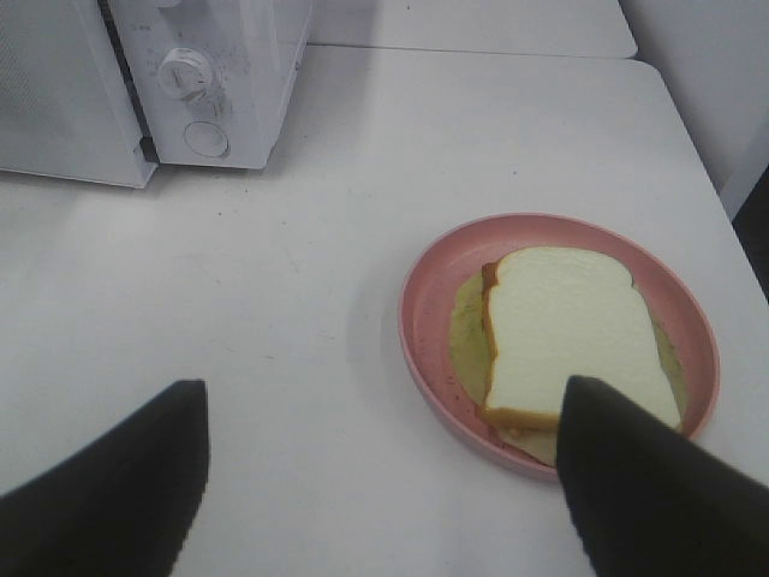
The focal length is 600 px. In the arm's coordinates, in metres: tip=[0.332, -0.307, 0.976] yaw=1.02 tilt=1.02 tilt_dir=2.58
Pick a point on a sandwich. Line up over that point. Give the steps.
Sandwich: at (565, 337)
Where the gripper would land: below the image
Error right in the image ≈ 0.122 m
Error up in the image ≈ 0.141 m
Image right, in the arm's axes = (cos(yaw), sin(yaw)) = (cos(1.02), sin(1.02)) = (0.523, 0.852)
Image up, in the arm's axes = (-sin(yaw), cos(yaw)) = (-0.852, 0.523)
Move = error right · image right + error up · image up = 0.122 · (0.523, 0.852) + 0.141 · (-0.852, 0.523) = (-0.056, 0.178) m
Target = tip + move = (0.332, -0.307) + (-0.056, 0.178) = (0.276, -0.129) m
Distance to move = √((-0.056)² + 0.178²) = 0.187 m
Lined up already (within 0.02 m)? 0.187 ≥ 0.02, so no
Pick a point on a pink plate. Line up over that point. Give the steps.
Pink plate: at (423, 283)
Where the gripper would land: below the image
Error right in the image ≈ 0.042 m
Error up in the image ≈ 0.209 m
Image right, in the arm's axes = (cos(yaw), sin(yaw)) = (cos(1.02), sin(1.02)) = (0.523, 0.852)
Image up, in the arm's axes = (-sin(yaw), cos(yaw)) = (-0.852, 0.523)
Move = error right · image right + error up · image up = 0.042 · (0.523, 0.852) + 0.209 · (-0.852, 0.523) = (-0.156, 0.145) m
Target = tip + move = (0.332, -0.307) + (-0.156, 0.145) = (0.176, -0.162) m
Distance to move = √((-0.156)² + 0.145²) = 0.213 m
Lined up already (within 0.02 m)? 0.213 ≥ 0.02, so no
